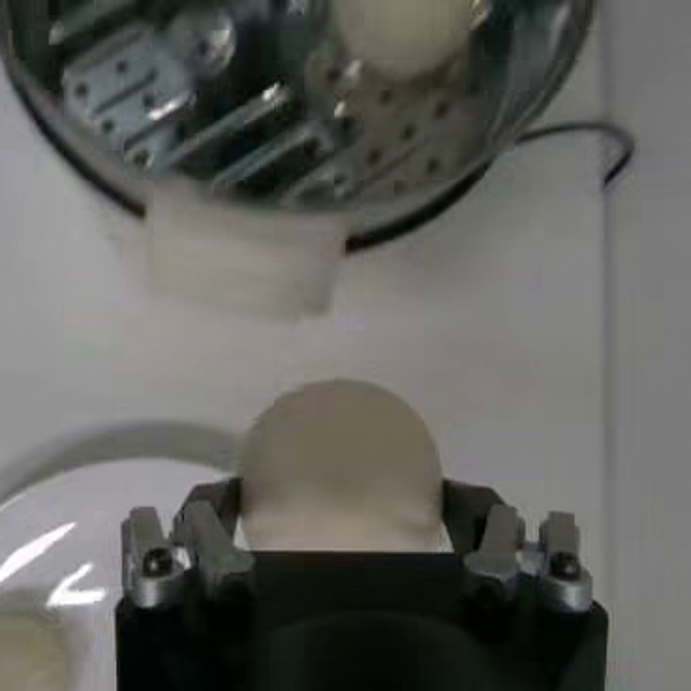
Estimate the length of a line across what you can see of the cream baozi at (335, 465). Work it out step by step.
Actual size ~ 7.5 cm
Endpoints: (239, 465), (440, 465)
Size in the image = 440 - 239 = 201 px
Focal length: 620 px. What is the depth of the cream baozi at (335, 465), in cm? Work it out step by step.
Depth = focal length * actual size / size in the image = 620 * 7.5 / 201 = 23.1 cm
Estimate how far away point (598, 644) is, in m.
0.14
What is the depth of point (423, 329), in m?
0.48
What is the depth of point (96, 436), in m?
0.43
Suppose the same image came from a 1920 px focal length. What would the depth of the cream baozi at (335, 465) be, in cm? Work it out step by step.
Depth = focal length * actual size / size in the image = 1920 * 7.5 / 201 = 71.6 cm
